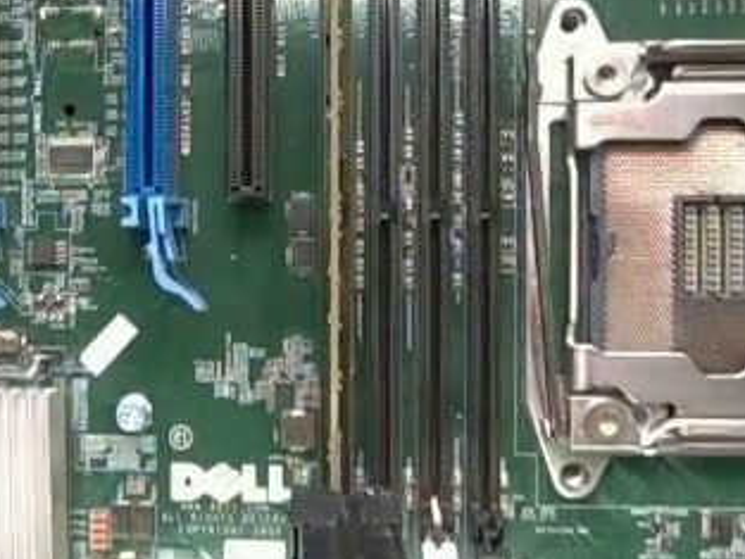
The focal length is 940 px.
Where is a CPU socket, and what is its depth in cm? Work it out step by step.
Pixel: (720, 186)
Endpoints: (718, 42), (722, 456)
Size in pixels = √((722 - 718)² + (456 - 42)²) = 414 px
Real size ≈ 8.3 cm
Distance = focal length · real size / size in pixels = 940 · 8.3 / 414 = 18.8 cm
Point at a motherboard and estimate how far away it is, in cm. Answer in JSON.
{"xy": [391, 74], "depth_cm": 19.6}
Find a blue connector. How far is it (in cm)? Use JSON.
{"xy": [153, 210], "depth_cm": 18.7}
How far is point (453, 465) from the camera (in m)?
0.193
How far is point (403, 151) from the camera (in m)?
0.195
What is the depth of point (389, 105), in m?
0.195
